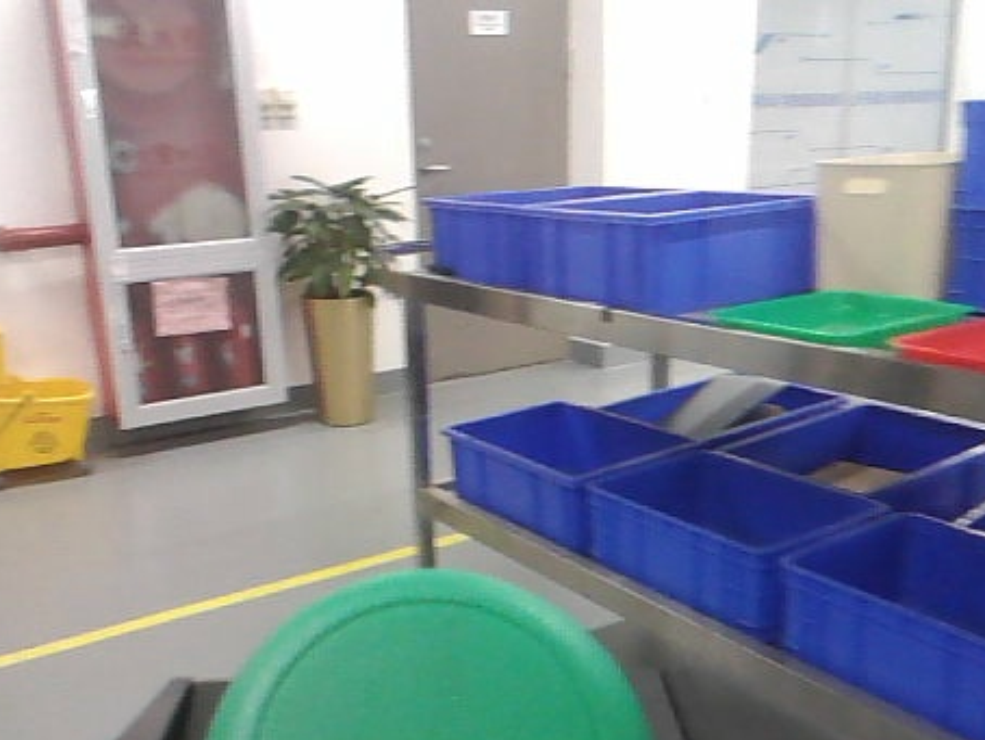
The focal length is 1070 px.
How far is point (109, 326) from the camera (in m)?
3.961
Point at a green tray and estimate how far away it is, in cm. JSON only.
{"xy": [825, 309], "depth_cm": 169.0}
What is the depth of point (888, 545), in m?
1.743
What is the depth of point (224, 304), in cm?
417.5
